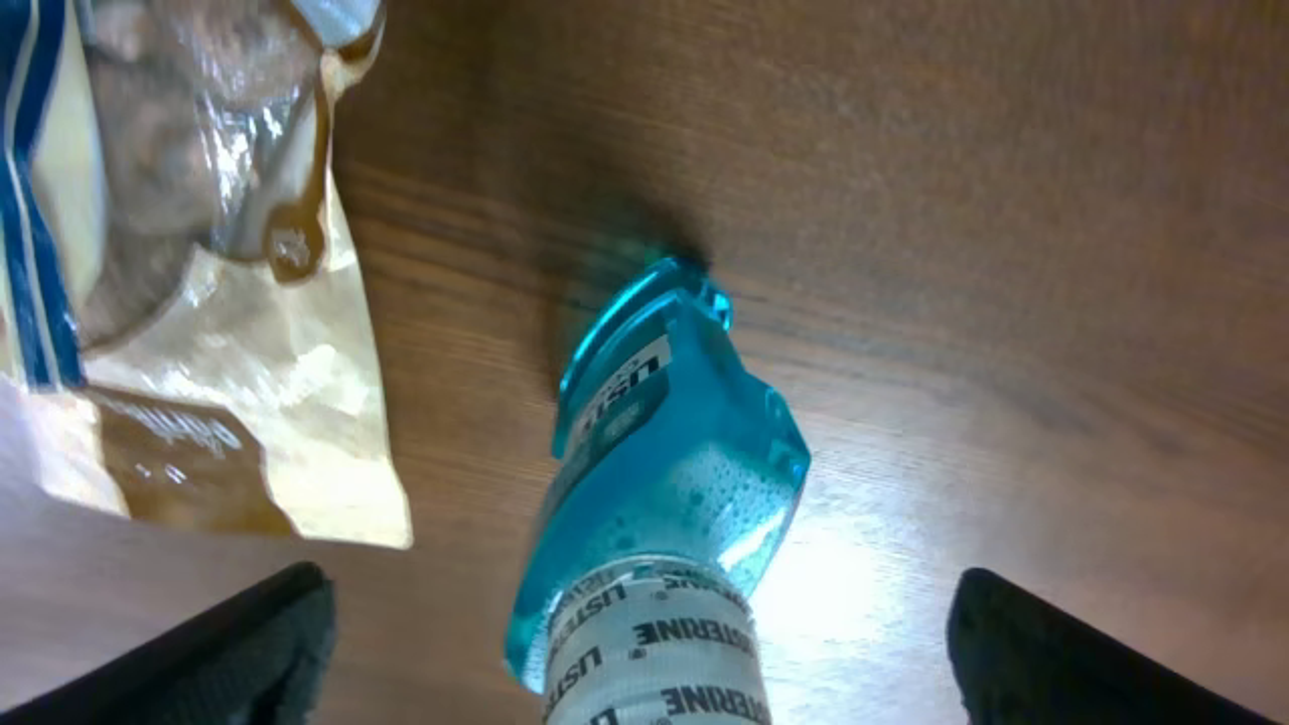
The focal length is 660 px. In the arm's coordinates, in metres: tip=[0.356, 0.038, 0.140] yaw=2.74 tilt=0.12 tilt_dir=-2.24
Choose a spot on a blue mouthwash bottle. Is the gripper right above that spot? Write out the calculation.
Blue mouthwash bottle: at (677, 413)
Where the gripper would land: (637, 601)
Error right in the picture ≈ 0.009 m
Error up in the picture ≈ 0.016 m
Picture right, in the arm's axes = (cos(yaw), sin(yaw)) = (cos(2.74), sin(2.74)) = (-0.920, 0.391)
Picture up, in the arm's axes = (-sin(yaw), cos(yaw)) = (-0.391, -0.920)
Move = error right · picture right + error up · picture up = 0.009 · (-0.920, 0.391) + 0.016 · (-0.391, -0.920) = (-0.015, -0.011) m
Target = tip + move = (0.356, 0.038) + (-0.015, -0.011) = (0.341, 0.027) m
Length of the move = √((-0.015)² + (-0.011)²) = 0.019 m
Lined up (within 0.02 m)? 0.019 < 0.02, so yes
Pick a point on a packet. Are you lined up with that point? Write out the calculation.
Packet: at (190, 345)
Where the gripper would land: (637, 601)
Error right in the picture ≈ -0.132 m
Error up in the picture ≈ 0.006 m
Picture right, in the arm's axes = (cos(yaw), sin(yaw)) = (cos(2.74), sin(2.74)) = (-0.920, 0.391)
Picture up, in the arm's axes = (-sin(yaw), cos(yaw)) = (-0.391, -0.920)
Move = error right · picture right + error up · picture up = -0.132 · (-0.920, 0.391) + 0.006 · (-0.391, -0.920) = (0.119, -0.057) m
Target = tip + move = (0.356, 0.038) + (0.119, -0.057) = (0.475, -0.019) m
Length of the move = √(0.119² + (-0.057)²) = 0.132 m
Lined up (within 0.02 m)? 0.132 ≥ 0.02, so no
